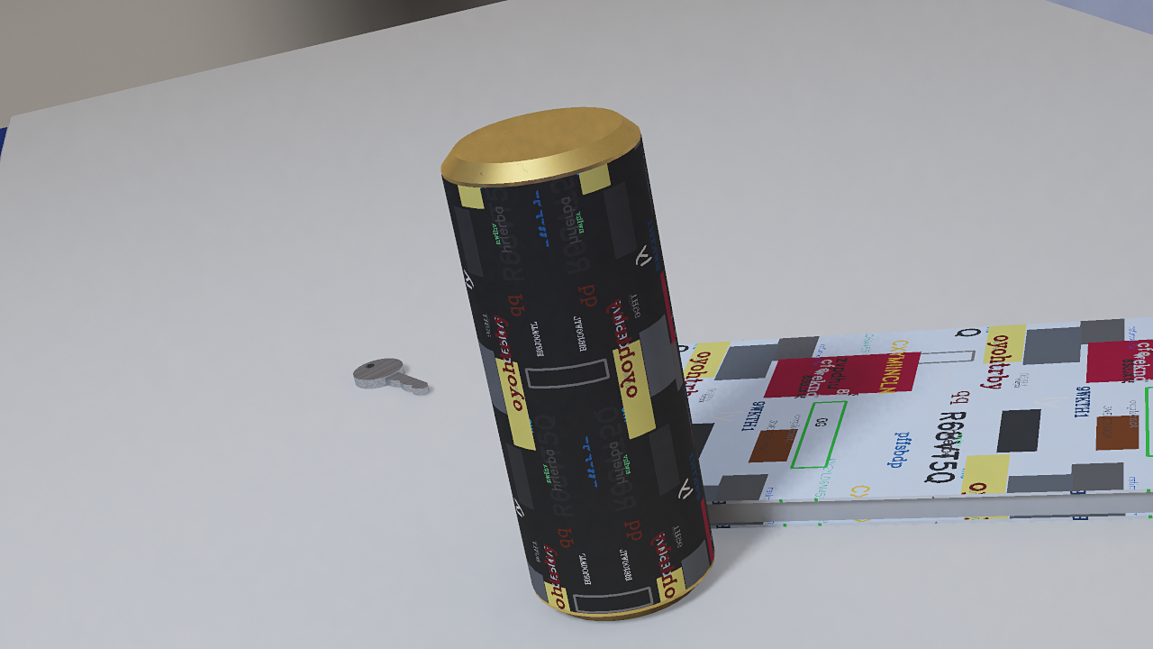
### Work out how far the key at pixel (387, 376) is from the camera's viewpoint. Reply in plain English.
Roughly 67.8 cm.

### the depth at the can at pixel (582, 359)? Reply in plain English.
Depth: 45.9 cm.

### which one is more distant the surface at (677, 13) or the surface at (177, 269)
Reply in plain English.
It would be the surface at (677, 13).

